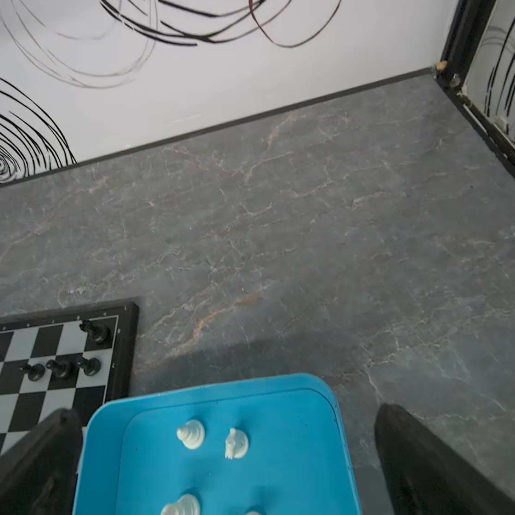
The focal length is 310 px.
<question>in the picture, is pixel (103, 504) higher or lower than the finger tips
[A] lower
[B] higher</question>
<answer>[A] lower</answer>
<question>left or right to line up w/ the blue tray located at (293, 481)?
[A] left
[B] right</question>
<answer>[B] right</answer>
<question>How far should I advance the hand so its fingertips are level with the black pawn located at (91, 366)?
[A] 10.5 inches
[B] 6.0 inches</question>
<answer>[B] 6.0 inches</answer>
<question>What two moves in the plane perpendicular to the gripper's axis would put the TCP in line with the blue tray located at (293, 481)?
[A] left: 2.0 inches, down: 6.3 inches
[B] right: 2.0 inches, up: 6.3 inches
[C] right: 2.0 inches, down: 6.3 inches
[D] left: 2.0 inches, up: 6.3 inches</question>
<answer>[C] right: 2.0 inches, down: 6.3 inches</answer>
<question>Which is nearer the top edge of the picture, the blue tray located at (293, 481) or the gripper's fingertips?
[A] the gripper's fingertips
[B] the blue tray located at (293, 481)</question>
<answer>[A] the gripper's fingertips</answer>
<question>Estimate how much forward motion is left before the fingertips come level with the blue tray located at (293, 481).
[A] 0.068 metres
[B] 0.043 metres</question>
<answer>[A] 0.068 metres</answer>
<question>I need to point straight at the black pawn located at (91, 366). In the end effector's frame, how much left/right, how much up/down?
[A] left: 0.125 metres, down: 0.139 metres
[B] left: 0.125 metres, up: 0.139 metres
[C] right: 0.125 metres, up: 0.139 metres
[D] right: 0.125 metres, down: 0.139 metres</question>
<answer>[A] left: 0.125 metres, down: 0.139 metres</answer>
